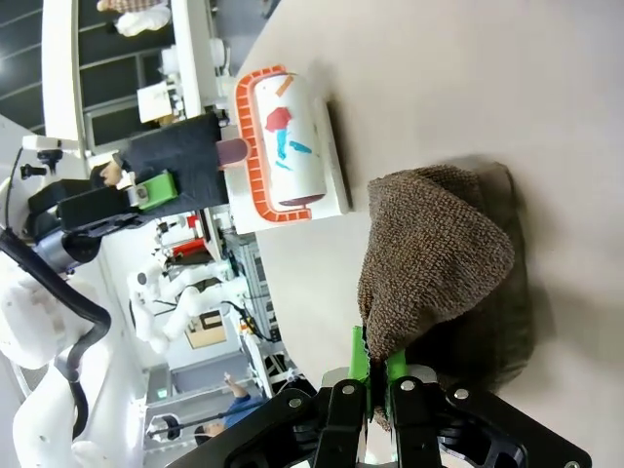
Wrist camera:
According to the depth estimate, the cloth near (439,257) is 4.5 in from the camera.
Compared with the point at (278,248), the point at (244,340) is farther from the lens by 74.8 in.
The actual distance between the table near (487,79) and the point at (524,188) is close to 2.1 in.
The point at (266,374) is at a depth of 85.1 in.
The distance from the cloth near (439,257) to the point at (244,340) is 98.8 in.
